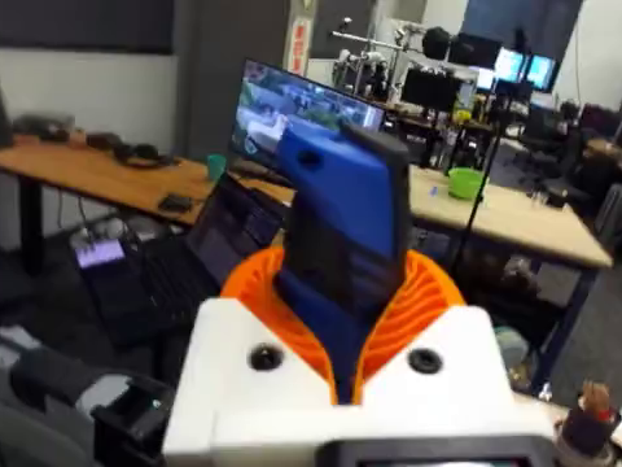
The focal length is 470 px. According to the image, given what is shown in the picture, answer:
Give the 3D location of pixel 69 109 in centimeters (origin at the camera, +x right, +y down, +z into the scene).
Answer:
(-132.3, -68.1, 264.2)

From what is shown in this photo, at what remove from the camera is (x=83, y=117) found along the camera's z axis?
2.754 meters

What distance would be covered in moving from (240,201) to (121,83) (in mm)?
2198

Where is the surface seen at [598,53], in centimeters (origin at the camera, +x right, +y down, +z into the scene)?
(371.5, -232.7, 595.3)

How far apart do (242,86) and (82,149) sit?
0.874 m

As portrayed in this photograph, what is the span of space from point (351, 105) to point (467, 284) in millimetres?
1273

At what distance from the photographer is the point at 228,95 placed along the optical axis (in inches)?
128.88

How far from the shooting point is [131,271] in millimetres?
1135

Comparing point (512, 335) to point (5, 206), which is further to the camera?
point (5, 206)

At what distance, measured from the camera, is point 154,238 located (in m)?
1.296

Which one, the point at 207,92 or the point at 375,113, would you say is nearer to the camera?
the point at 375,113

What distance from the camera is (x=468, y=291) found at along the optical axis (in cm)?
236.8

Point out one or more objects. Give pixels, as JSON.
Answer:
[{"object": "blue screwdriver", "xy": [344, 206]}]

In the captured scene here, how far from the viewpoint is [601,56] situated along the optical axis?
5948mm

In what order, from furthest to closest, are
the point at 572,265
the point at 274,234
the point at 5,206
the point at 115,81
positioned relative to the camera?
the point at 115,81 → the point at 5,206 → the point at 572,265 → the point at 274,234

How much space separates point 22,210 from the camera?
2.532m

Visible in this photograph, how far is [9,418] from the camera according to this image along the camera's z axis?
21.14 inches

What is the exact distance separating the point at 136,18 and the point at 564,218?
2.766m
